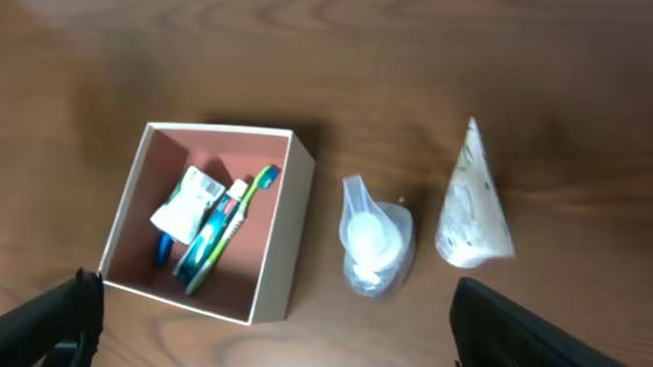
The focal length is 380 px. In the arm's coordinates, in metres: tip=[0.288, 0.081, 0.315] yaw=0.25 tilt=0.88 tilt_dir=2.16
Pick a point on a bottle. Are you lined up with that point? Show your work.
Bottle: at (376, 226)
Going straight down, the gripper lands at: (398, 318)
Error right in the picture ≈ 0.004 m
Error up in the picture ≈ 0.061 m
Picture right, in the arm's axes = (cos(yaw), sin(yaw)) = (cos(0.25), sin(0.25)) = (0.969, 0.247)
Picture up, in the arm's axes = (-sin(yaw), cos(yaw)) = (-0.247, 0.969)
Move = error right × picture right + error up × picture up = 0.004 × (0.969, 0.247) + 0.061 × (-0.247, 0.969) = (-0.011, 0.060) m
Goal = tip + move = (0.288, 0.081) + (-0.011, 0.060) = (0.277, 0.141) m
Length of the move = √((-0.011)² + 0.060²) = 0.061 m
Lined up (within 0.02 m)? 0.061 ≥ 0.02, so no
